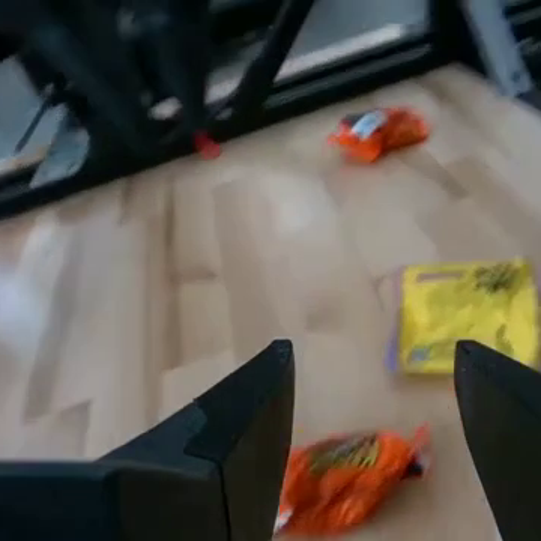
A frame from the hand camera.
If the arms must not cross, with one working from the image's left and the other from its right, which object goes to the right arm, the dangling yellow packet at (469,301) or the orange candy packet at (376,132)?
Answer: the dangling yellow packet
A robot ignoring depth compares the image sizes of the orange candy packet at (376,132) and the dangling yellow packet at (469,301). Would it underestimate or overestimate the true size of the dangling yellow packet at (469,301) relative to the orange candy packet at (376,132)?
Answer: overestimate
If the camera image were flipped horizontally, on which side of the dangling yellow packet at (469,301) would the orange candy packet at (376,132) appear, right or left?
Answer: right
If a photographer sorted just the orange candy packet at (376,132) and the dangling yellow packet at (469,301) into near and far layers, would the dangling yellow packet at (469,301) go in the foreground or the background?
Answer: the foreground
